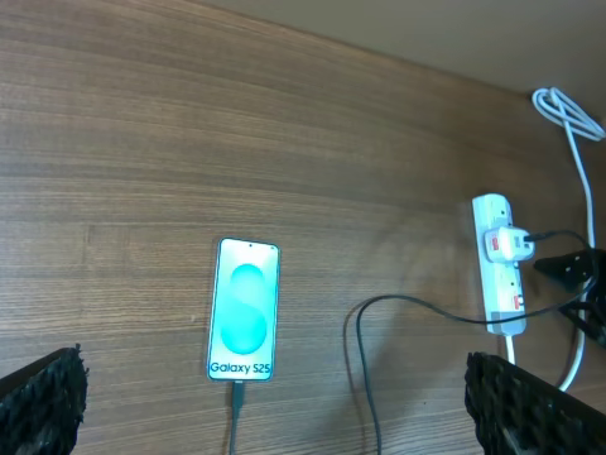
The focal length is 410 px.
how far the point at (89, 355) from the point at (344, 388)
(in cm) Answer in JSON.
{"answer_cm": 27.6}
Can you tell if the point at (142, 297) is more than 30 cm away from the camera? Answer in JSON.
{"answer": true}
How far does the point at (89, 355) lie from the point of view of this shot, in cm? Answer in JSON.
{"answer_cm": 36.3}
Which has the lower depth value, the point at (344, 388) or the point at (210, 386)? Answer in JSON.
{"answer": "point at (210, 386)"}
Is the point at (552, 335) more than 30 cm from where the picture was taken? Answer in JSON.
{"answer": true}
